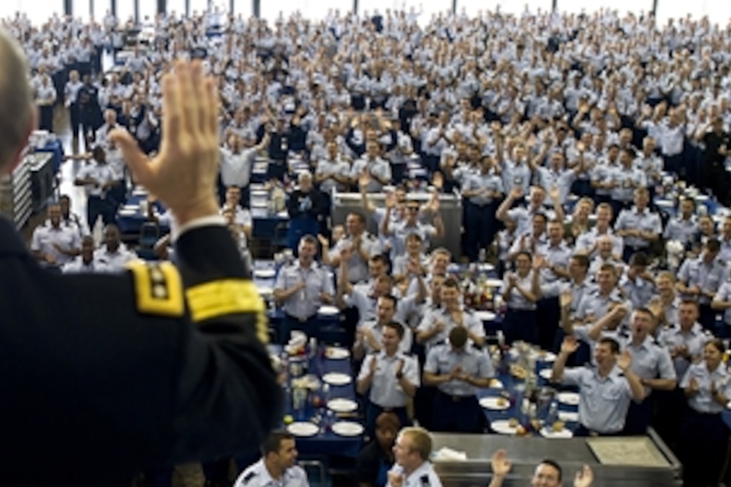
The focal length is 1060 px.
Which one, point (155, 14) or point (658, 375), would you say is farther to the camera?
point (155, 14)

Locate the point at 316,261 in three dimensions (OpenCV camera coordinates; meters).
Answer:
(-0.45, 0.17, 9.77)

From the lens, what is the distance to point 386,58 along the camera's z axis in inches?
841

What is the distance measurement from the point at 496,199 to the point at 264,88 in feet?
20.1

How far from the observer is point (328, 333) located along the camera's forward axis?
9156 millimetres

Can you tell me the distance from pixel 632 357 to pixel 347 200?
191 inches

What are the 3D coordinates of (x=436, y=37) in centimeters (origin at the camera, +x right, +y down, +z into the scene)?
(167, -484, 2491)

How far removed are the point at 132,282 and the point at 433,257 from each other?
7.74 m

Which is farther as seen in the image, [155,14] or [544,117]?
[155,14]

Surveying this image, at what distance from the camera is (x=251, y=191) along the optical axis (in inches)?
509

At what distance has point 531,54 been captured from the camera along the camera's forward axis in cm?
2191

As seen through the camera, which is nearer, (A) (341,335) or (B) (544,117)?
(A) (341,335)

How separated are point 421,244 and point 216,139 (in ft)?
29.2

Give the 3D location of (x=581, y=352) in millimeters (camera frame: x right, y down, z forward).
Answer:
(1741, 879, 8576)

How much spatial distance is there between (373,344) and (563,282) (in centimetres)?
272

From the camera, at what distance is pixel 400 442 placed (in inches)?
227

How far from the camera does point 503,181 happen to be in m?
13.1

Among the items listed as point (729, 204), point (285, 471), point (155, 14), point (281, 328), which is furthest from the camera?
point (155, 14)

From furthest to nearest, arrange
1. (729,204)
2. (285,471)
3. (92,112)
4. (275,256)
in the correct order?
(92,112)
(729,204)
(275,256)
(285,471)

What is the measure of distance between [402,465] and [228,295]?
15.5ft

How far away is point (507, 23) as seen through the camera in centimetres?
2699

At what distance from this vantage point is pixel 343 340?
9.16 metres

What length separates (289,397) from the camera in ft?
24.0
